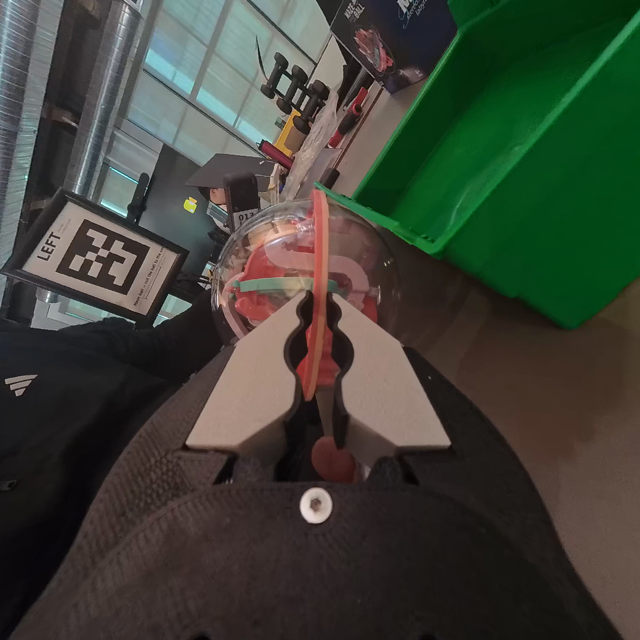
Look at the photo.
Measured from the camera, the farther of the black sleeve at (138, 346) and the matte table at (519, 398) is the black sleeve.
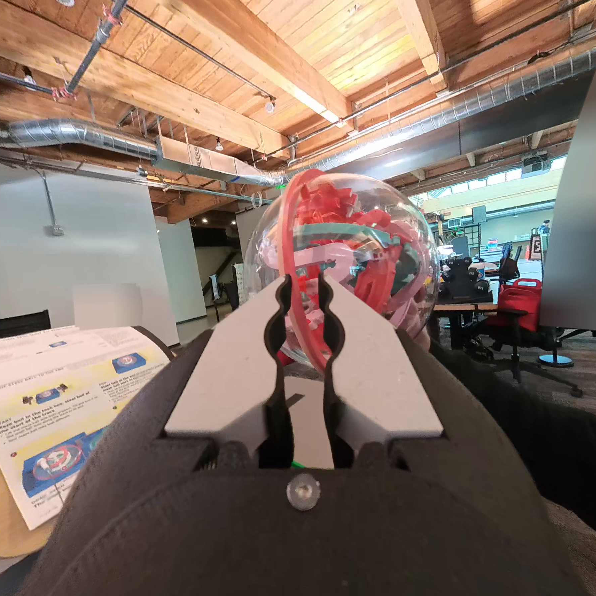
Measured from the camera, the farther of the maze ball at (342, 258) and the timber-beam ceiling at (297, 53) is the timber-beam ceiling.
